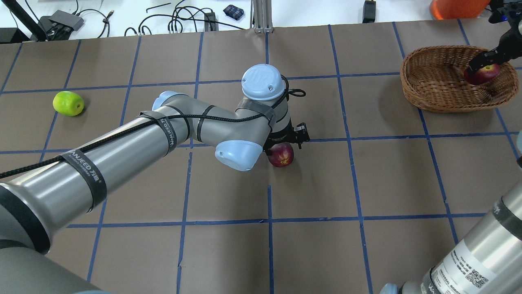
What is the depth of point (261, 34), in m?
1.054
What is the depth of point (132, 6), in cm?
129.2
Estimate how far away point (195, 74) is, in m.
1.006
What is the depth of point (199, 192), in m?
0.830
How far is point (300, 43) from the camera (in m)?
1.037
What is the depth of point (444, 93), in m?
0.902
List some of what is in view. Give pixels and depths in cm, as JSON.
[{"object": "aluminium frame post", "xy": [261, 16], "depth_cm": 99.9}, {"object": "black usb hub", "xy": [60, 26], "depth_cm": 122.7}, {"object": "black power adapter", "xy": [369, 7], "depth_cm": 116.8}]
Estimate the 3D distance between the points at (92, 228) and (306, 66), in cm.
83.4
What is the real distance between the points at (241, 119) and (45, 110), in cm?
86.9
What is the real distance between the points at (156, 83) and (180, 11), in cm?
41.8
